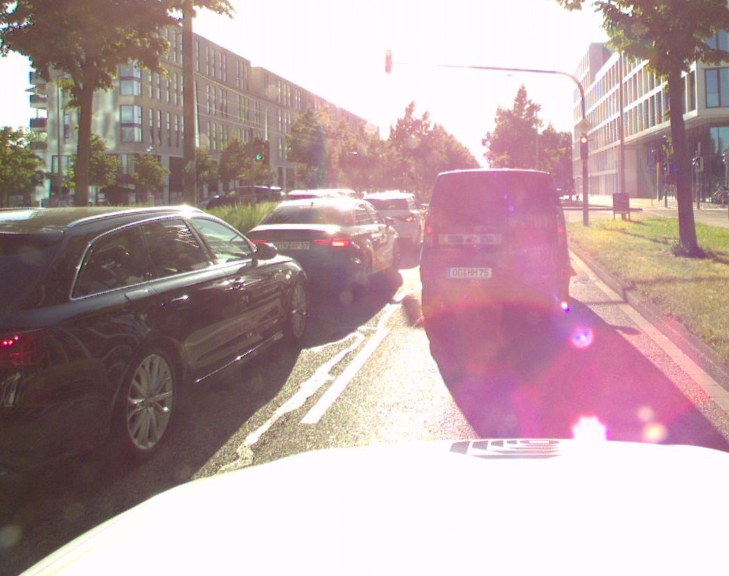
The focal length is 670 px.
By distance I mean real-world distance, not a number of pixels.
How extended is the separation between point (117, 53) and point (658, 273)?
1257cm

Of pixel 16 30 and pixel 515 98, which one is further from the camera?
pixel 515 98

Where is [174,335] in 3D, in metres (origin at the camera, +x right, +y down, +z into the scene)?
(-1.15, 0.27, 4.72)

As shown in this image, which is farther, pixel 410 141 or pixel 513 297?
pixel 410 141

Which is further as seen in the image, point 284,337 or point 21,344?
point 284,337

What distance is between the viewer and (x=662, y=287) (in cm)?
856

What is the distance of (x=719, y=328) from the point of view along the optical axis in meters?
5.96

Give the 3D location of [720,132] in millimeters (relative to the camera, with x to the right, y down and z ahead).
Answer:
(28079, -11798, 47611)

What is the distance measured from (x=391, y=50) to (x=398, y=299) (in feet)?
50.9

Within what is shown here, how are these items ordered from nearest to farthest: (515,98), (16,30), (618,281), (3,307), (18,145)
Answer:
(3,307)
(618,281)
(16,30)
(18,145)
(515,98)

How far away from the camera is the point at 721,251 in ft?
44.0

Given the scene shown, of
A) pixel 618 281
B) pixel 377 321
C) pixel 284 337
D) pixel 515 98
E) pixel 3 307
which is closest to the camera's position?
pixel 3 307

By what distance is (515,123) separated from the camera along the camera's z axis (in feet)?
207

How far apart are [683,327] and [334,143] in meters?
74.1

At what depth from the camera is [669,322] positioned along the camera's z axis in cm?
680

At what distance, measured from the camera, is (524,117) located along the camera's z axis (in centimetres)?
6719

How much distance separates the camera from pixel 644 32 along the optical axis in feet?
38.7

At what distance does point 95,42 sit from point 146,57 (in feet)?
7.80

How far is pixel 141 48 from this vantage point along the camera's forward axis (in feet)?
54.1

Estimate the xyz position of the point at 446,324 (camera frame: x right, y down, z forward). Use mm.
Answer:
(989, 399, 7654)

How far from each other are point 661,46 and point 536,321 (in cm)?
759

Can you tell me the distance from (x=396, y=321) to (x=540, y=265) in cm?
174

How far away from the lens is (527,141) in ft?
209
